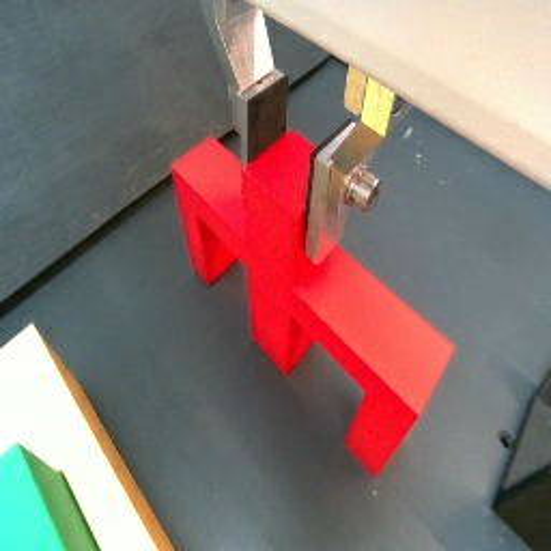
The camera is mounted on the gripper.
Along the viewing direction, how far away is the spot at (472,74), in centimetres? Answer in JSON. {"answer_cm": 5}
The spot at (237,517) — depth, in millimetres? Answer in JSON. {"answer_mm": 167}
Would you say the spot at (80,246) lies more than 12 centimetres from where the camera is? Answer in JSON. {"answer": true}
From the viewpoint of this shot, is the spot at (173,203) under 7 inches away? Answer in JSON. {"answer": false}
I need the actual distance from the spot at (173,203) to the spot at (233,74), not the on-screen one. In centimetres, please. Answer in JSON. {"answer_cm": 17}
